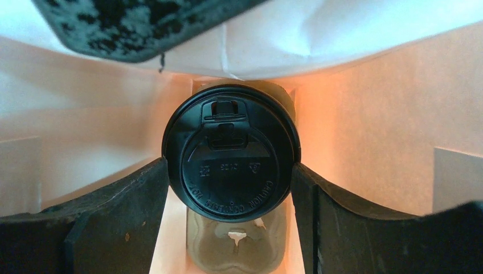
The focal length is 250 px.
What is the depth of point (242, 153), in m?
0.144
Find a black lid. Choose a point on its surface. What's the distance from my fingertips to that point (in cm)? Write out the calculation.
Where the fingertips would meet: pixel (229, 165), depth ≈ 14.9 cm
Black lid: pixel (232, 144), depth ≈ 14.3 cm
Forward = object depth - fingertip depth = 14.3 - 14.9 = -0.6 cm
Right of the fingertips ≈ 0.2 cm
Down from the fingertips ≈ -1.3 cm
Distance = sqrt(forward^2 + right^2 + down^2) = sqrt((-0.6)^2 + 0.2^2 + (-1.3)^2) = 1.4 cm
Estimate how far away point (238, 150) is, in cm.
14.4
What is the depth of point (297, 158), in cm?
14.5
